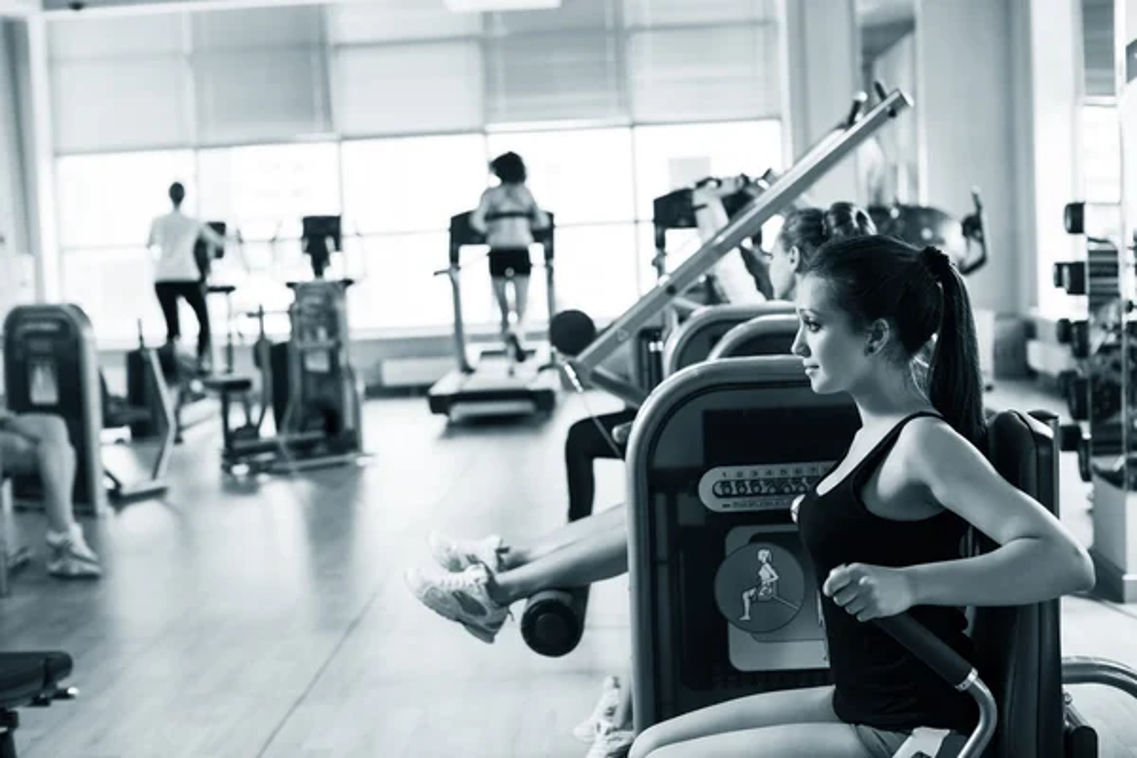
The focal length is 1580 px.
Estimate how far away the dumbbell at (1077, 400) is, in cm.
553.5
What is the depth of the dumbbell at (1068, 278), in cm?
473.6
